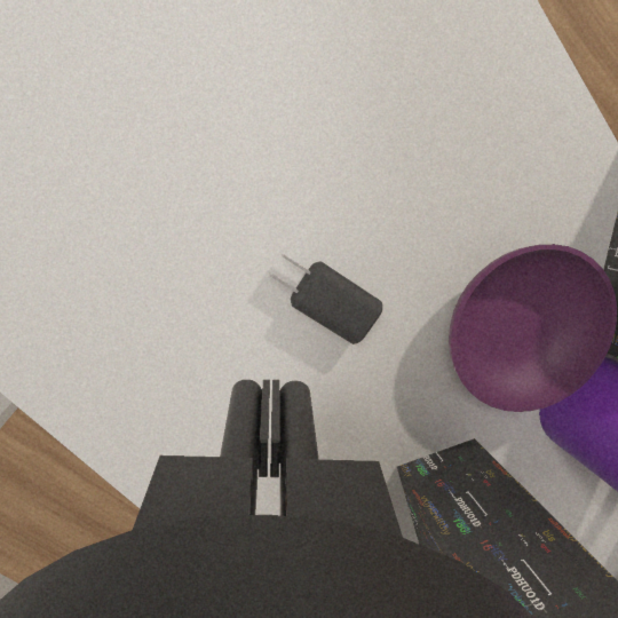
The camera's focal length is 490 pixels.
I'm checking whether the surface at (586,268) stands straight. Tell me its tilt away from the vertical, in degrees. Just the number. 22
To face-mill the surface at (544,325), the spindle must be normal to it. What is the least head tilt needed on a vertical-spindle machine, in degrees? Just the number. 1
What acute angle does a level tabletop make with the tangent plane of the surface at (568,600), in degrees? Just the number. 90
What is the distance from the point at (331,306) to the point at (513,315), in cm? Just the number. 12.2
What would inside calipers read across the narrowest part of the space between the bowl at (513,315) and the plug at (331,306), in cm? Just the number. 4.0
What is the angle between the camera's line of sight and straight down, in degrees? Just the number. 19
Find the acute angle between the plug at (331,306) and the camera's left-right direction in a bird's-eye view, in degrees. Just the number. 35
